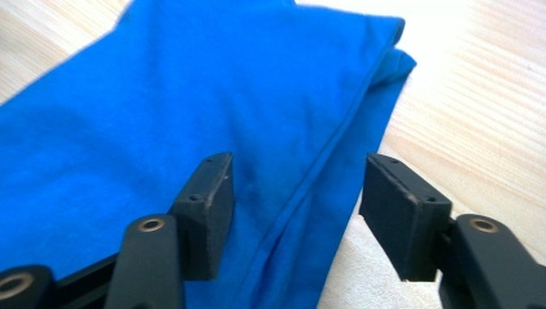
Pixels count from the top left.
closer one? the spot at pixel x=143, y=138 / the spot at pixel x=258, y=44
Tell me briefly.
Pretty sure it's the spot at pixel x=143, y=138.
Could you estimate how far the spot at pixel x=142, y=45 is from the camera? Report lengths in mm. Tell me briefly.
Somewhere near 158 mm.
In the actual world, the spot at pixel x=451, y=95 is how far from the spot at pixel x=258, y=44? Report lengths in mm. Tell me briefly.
Estimated: 122 mm.
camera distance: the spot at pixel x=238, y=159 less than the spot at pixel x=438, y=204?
no
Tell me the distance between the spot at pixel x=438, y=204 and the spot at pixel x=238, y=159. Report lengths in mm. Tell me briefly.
About 75 mm, straight-line.
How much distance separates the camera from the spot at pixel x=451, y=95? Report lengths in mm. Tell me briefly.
Roughly 170 mm from the viewpoint.
